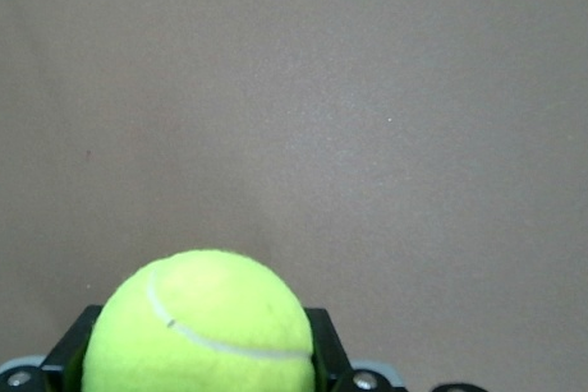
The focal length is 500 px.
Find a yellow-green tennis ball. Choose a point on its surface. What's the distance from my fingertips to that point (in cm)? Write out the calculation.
Where the fingertips would meet: pixel (209, 331), depth ≈ 16.4 cm
Yellow-green tennis ball: pixel (197, 367), depth ≈ 11.7 cm
Ahead = object depth - fingertip depth = 11.7 - 16.4 = -4.7 cm
Right of the fingertips ≈ 0.0 cm
Down from the fingertips ≈ -0.9 cm
Straight-line distance = √(ahead² + right² + down²) = √((-4.7)² + 0.0² + (-0.9)²) = 4.8 cm
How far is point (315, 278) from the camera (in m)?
0.180
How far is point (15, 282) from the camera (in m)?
0.176
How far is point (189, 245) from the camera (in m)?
0.181
